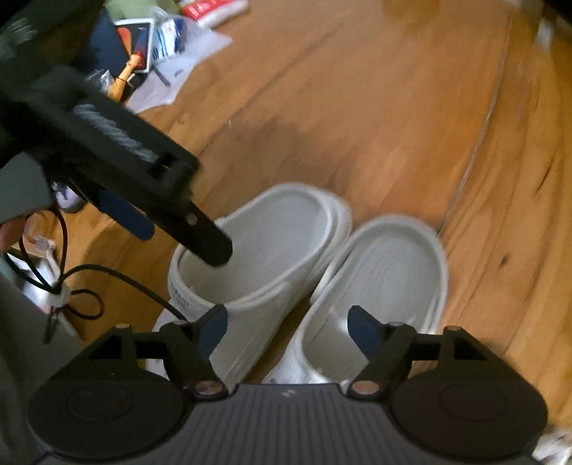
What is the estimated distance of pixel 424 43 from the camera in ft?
1.040

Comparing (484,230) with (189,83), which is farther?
(189,83)

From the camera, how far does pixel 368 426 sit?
44 mm

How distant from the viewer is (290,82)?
361 millimetres

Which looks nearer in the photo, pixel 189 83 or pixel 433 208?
pixel 433 208

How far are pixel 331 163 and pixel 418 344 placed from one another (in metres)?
0.260

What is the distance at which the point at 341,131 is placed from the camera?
30.9cm

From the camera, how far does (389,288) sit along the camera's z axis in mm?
235

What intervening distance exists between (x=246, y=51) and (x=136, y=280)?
0.478 metres

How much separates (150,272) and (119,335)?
11.75 inches

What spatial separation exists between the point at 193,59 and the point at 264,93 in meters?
0.302

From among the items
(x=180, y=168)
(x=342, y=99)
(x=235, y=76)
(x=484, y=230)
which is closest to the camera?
(x=180, y=168)

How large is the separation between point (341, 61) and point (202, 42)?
0.411 meters

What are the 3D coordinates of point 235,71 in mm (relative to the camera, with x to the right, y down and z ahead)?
(-103, -334, 413)

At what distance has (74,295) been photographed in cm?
37.8

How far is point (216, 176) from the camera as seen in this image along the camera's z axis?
13.62 inches

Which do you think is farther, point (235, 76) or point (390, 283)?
point (235, 76)

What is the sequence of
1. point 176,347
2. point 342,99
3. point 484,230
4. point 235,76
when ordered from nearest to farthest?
point 176,347, point 484,230, point 342,99, point 235,76

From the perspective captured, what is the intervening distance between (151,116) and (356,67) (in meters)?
0.415

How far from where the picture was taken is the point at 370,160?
0.944 feet

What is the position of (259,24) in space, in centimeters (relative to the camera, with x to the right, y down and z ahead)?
(-7.1, -53.1, 45.8)

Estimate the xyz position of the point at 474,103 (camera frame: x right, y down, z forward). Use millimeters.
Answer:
(262, -206, 266)

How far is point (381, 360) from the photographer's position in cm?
6.8
